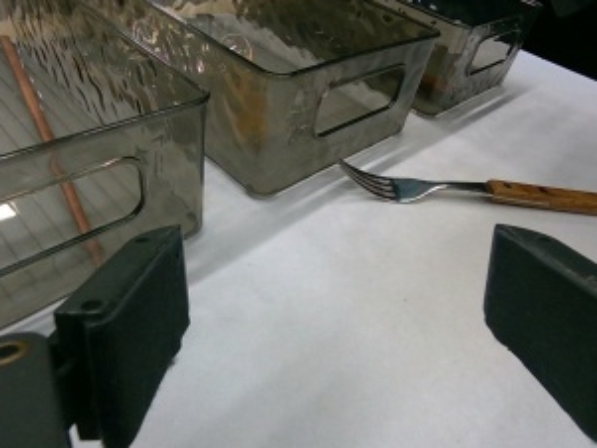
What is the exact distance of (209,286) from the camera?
20.0cm

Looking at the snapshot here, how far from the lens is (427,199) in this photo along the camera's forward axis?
0.902 ft

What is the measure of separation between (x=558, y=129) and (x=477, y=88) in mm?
81

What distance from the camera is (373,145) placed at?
0.31 meters

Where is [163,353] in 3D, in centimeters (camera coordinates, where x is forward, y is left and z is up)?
(8.3, 2.6, -2.5)

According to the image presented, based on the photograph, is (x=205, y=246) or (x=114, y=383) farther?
(x=205, y=246)

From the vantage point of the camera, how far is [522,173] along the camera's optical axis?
1.036ft

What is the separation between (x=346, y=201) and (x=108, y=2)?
19.9 centimetres

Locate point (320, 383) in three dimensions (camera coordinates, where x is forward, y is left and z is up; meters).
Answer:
(0.173, -0.009, -0.064)

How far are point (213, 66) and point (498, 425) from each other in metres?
0.21

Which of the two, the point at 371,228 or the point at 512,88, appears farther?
the point at 512,88

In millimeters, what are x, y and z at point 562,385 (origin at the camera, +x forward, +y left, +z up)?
(80, -49, -30)

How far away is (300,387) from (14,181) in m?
0.12

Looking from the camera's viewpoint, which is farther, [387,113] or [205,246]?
[387,113]

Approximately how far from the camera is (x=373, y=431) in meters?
0.16

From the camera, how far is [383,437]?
0.16 meters

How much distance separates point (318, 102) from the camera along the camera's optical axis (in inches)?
8.92

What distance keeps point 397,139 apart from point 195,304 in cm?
20.4

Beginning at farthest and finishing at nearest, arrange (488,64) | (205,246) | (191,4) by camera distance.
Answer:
(191,4)
(488,64)
(205,246)

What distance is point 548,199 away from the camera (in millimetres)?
280

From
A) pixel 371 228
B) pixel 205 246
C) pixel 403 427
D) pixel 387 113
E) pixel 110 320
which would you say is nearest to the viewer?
pixel 110 320

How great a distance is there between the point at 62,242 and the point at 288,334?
0.319ft

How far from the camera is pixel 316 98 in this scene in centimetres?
22.3
